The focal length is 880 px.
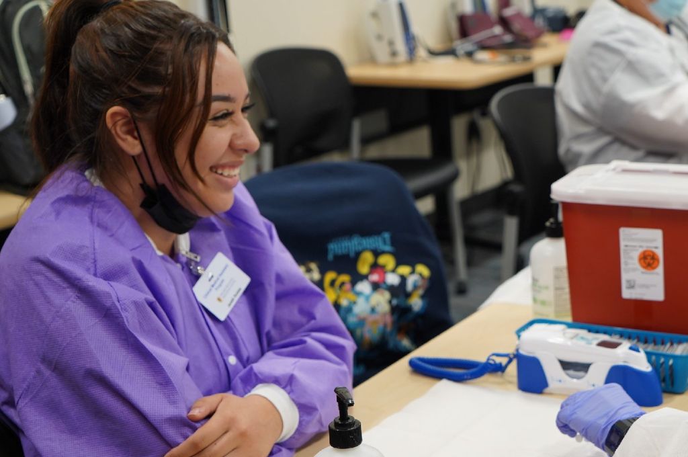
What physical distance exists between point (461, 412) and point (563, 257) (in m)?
0.34

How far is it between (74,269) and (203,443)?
0.27 metres

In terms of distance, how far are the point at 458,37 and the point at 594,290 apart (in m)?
3.33

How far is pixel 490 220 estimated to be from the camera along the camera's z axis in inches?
186

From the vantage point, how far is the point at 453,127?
15.3 ft

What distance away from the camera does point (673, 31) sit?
9.33ft

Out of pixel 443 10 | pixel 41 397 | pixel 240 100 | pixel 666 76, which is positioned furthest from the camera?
pixel 443 10

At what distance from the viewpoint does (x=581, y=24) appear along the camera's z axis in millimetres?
2764

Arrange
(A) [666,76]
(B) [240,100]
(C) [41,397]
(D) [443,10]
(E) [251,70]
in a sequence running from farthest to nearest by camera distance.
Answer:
(D) [443,10] → (E) [251,70] → (A) [666,76] → (B) [240,100] → (C) [41,397]

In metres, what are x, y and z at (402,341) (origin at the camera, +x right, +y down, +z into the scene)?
(0.13, 0.24, 1.90)

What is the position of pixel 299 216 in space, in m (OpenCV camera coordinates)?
(-0.09, -0.03, 1.87)

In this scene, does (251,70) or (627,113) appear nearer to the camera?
(627,113)

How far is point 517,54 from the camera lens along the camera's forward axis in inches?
157

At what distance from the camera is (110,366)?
1.08m

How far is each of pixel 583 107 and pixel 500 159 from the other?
2401 millimetres

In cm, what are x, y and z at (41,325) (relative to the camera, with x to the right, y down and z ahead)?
(-37, 12, 109)

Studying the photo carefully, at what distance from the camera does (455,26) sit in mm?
4508

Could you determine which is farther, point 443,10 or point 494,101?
point 443,10

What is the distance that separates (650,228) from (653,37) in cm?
155

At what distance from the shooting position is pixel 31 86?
256 centimetres

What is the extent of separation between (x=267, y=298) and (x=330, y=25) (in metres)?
2.87

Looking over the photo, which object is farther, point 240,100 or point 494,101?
point 494,101

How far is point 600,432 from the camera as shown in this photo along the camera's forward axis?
1.05 m
